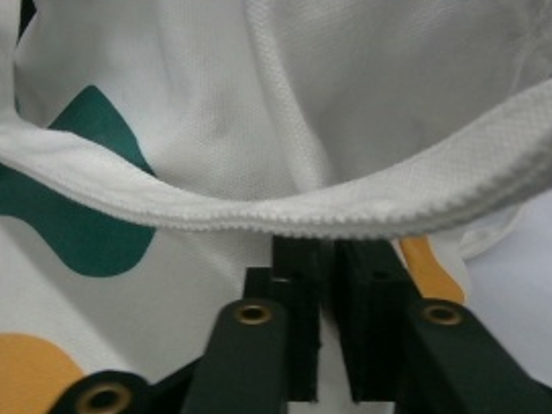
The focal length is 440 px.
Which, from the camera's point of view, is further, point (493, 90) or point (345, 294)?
point (493, 90)

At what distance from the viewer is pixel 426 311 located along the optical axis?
0.231 ft

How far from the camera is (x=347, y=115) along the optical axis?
0.104 meters

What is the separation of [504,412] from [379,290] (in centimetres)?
2.9

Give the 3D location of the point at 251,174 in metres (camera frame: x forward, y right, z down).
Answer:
(0.107, -0.006, -0.008)

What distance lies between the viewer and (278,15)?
9.1 cm

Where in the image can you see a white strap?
[422, 202]

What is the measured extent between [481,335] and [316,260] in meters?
0.033

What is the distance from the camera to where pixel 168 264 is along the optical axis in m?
0.123

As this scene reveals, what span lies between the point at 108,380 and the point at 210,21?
0.079m

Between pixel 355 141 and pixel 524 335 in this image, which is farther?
pixel 524 335

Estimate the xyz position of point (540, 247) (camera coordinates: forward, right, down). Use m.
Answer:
(0.252, 0.154, 0.024)

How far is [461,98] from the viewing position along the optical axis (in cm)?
10.8

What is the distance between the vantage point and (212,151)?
108 millimetres

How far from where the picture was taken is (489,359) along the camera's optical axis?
0.058m

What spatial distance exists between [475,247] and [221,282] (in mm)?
179

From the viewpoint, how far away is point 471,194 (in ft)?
0.196
